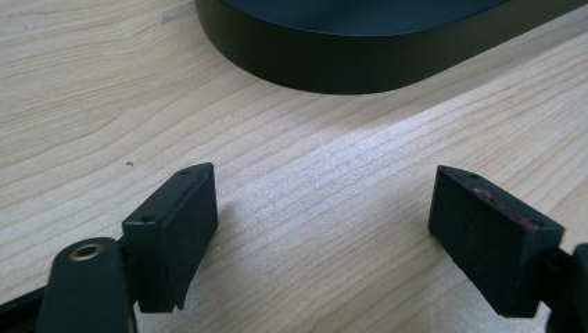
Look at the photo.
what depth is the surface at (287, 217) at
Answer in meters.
Looks like 0.110 meters.

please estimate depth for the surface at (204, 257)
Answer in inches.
4.1 inches, roughly.

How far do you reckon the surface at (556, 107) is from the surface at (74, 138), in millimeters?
Close to 210 millimeters.

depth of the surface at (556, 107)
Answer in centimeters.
The camera is 13.4 centimeters from the surface at (556, 107).

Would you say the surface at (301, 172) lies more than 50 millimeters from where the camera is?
Yes

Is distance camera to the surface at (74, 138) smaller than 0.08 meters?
No

